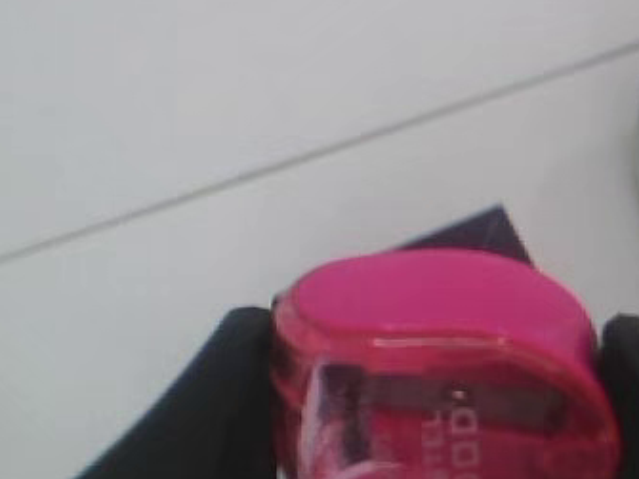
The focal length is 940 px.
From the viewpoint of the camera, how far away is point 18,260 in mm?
359

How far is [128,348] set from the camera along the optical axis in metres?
0.346

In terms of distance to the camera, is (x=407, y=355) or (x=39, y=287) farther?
(x=39, y=287)

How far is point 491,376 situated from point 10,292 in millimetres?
282

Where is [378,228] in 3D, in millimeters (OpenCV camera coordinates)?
(23, -4, 368)

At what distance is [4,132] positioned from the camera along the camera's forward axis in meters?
0.381

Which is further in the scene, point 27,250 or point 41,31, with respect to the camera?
point 41,31

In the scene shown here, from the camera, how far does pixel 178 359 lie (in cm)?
34.5

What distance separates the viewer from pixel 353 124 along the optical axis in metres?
0.388

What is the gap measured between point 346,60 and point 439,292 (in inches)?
12.14

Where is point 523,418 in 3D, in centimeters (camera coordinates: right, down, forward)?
(2.2, 2.0, 10.4)

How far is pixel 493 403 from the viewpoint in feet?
0.339

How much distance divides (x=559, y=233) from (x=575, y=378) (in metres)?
0.279

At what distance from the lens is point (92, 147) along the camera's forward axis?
0.380 m

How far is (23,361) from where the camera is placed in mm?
343

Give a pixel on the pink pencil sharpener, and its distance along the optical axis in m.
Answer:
[439, 405], 0.105 m

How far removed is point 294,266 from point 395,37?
118 mm

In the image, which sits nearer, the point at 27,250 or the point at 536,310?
the point at 536,310
